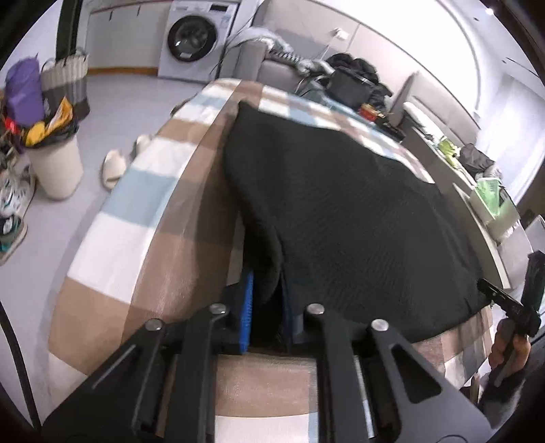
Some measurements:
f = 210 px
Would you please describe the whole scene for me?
A dark piece of clothing or fabric lies draped over a long surface with a striped covering, with the black gripper in the foreground. A white front-loading machine stands in the background, and a light-coloured bin and other household items sit on the grey floor to the left. More containers and mixed items are crowded along the right side.

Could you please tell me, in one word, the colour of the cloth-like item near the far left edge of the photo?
Purple

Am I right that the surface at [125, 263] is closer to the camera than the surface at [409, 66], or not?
yes

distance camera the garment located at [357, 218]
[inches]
9.3 inches

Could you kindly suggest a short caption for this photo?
A robot gripper faces a dark fabric item draped over a striped surface in a laundry area.

